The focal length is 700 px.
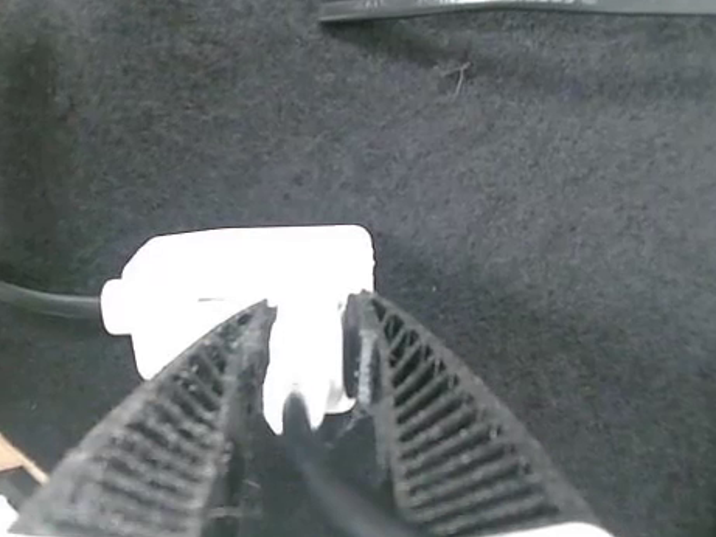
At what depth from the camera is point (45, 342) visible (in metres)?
0.15

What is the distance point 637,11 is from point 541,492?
0.09 m

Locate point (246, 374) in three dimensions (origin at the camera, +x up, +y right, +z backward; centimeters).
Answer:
(-1.7, -1.8, -11.1)

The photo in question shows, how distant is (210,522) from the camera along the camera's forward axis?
0.09 meters

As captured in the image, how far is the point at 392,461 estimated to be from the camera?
0.09 metres

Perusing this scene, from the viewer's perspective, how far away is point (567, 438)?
146mm

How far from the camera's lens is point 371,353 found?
0.11 meters

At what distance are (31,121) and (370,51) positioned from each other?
7.0cm

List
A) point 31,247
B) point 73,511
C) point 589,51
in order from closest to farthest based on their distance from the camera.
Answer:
point 73,511
point 589,51
point 31,247

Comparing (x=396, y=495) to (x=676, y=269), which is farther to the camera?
(x=676, y=269)

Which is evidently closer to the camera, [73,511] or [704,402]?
[73,511]

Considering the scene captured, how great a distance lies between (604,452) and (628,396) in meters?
0.01

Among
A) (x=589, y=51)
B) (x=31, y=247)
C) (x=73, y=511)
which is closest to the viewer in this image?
(x=73, y=511)

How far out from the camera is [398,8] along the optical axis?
12.9 cm

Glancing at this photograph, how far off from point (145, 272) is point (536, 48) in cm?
8.8

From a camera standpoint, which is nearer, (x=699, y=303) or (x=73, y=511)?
(x=73, y=511)

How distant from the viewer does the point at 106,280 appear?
0.15 meters

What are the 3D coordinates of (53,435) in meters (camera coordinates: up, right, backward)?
(-0.037, -0.068, -0.159)

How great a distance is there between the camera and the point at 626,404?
0.14 metres

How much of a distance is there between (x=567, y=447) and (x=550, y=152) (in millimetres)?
60

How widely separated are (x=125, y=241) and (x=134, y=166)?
16mm

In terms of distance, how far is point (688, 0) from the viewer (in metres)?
0.12

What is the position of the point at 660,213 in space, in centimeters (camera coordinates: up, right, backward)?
(1.0, 5.7, -13.4)
